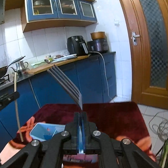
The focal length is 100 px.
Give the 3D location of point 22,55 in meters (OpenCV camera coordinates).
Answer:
(-0.757, -0.375, 0.985)

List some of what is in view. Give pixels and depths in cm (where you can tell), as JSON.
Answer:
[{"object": "chopstick", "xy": [16, 106]}, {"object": "dark red cloth", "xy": [110, 116], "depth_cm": 40.0}, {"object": "wooden door", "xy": [153, 43], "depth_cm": 88.5}, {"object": "blue plastic box", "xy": [43, 131], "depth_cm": 27.6}, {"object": "metal fork", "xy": [66, 84]}]

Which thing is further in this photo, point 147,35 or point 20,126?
point 147,35

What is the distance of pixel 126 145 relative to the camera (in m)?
0.060

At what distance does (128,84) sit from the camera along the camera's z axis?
1432 millimetres

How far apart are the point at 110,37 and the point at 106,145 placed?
1.545 metres

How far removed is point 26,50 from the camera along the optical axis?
1.014 metres

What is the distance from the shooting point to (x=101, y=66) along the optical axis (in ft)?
4.054

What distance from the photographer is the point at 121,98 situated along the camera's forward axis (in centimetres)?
160.0

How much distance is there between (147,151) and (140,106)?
48.88 inches

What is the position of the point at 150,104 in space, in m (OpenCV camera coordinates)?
(0.989, 0.288, 1.154)

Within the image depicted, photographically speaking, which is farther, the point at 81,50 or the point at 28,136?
the point at 81,50

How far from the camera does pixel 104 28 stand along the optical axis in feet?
4.380

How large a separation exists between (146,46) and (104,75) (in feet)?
2.296

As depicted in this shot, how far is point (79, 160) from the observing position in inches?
8.47

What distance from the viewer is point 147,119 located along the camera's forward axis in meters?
0.988

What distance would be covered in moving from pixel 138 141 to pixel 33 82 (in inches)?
30.14

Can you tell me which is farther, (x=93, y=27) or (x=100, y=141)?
(x=93, y=27)
